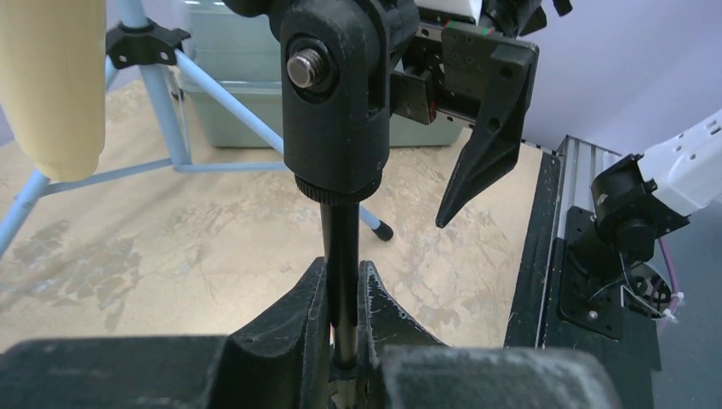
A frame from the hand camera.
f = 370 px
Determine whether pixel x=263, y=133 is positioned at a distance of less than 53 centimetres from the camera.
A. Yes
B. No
A
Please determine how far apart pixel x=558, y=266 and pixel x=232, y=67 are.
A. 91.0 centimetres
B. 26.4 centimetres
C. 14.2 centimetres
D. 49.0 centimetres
D
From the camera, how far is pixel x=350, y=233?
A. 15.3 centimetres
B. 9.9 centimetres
B
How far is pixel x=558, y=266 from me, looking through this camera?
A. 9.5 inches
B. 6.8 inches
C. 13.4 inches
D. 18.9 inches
D
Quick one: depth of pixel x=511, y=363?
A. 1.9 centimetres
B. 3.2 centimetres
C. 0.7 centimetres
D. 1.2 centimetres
B
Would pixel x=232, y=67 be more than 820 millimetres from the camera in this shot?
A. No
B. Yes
A
